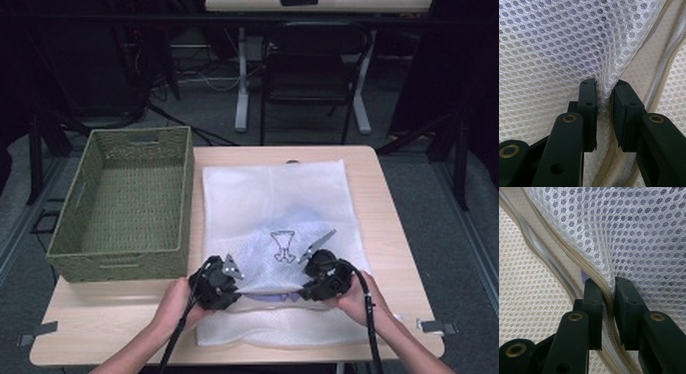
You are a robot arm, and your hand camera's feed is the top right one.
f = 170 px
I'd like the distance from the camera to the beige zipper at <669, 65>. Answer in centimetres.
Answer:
12.5 centimetres
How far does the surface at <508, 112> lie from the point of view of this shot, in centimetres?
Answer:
10.3 centimetres
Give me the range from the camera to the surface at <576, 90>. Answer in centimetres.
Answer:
11.0 centimetres
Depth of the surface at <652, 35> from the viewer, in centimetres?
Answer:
12.7 centimetres
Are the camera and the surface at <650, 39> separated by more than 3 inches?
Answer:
yep
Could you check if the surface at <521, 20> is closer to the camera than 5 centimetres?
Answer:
nope
